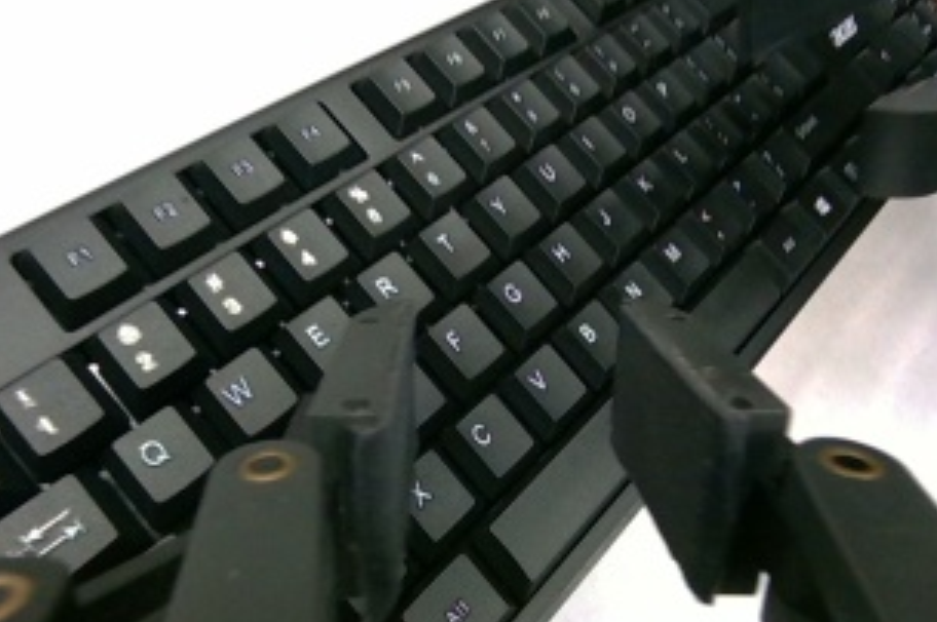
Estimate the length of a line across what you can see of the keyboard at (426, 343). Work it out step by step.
Physical size ~ 13.0 cm
Endpoints: (307, 91), (552, 609)
Size in pixels = sqrt((552 - 307)**2 + (609 - 91)**2) = 573 px
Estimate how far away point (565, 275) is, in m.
0.164
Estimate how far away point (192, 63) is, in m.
0.181
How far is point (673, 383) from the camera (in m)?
0.081
